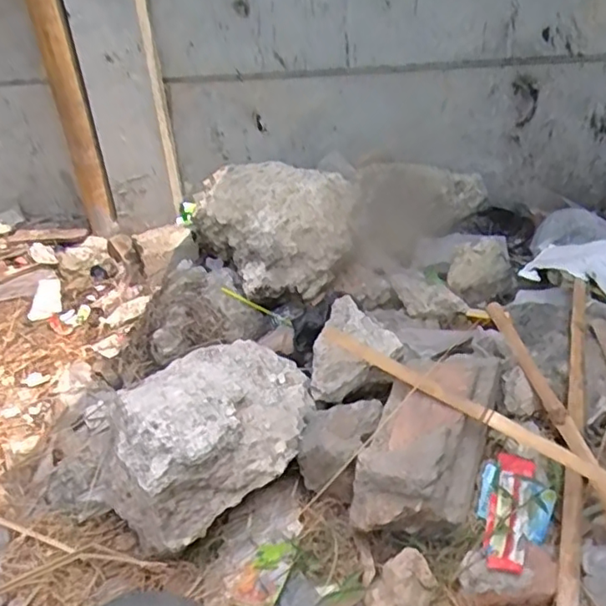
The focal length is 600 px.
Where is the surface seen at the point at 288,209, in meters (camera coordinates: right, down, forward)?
(-0.029, -0.187, 1.207)

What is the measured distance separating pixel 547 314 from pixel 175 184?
1017mm

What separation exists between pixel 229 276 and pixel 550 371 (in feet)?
2.11

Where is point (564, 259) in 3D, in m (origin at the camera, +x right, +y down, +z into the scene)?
(0.561, -0.094, 1.290)

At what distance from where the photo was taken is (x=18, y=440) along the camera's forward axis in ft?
3.56

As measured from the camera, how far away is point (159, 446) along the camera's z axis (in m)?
0.80

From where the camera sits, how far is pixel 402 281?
127.0cm

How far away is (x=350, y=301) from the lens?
111.3 centimetres

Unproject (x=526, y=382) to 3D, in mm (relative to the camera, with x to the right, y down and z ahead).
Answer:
(383, 137, 1031)

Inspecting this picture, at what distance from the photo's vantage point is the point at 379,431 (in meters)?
0.89

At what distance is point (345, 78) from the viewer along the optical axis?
144.6cm

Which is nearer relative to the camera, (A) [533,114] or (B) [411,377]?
(B) [411,377]

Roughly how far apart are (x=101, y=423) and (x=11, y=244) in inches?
28.71

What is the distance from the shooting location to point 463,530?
2.868ft

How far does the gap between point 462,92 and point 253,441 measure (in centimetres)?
97.6

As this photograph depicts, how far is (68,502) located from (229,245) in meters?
0.61

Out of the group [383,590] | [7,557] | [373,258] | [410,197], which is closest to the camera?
[383,590]

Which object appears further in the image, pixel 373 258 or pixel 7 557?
pixel 373 258

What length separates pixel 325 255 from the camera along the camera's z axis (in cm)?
118.0

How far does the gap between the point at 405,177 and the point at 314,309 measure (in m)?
0.51

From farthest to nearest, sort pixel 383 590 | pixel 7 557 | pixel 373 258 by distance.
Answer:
pixel 373 258, pixel 7 557, pixel 383 590

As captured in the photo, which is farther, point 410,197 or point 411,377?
point 410,197

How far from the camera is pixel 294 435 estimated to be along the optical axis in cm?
92.7
